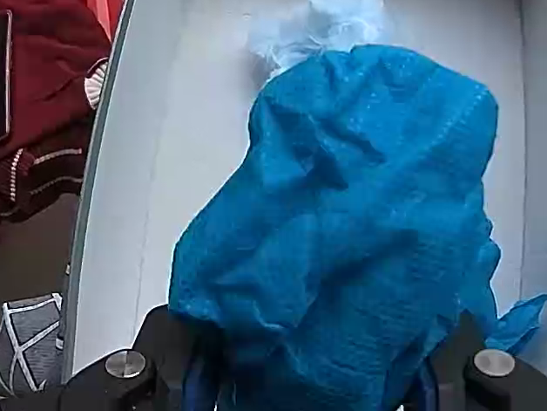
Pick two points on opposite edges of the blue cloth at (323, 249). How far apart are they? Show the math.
Real size ≈ 5.1 cm
Endpoints: (176, 313), (484, 181)
Apparent size = √((484 - 176)² + (313 - 181)²) = 335 px
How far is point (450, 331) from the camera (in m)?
0.083
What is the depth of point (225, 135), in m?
0.272
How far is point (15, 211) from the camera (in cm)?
51.8
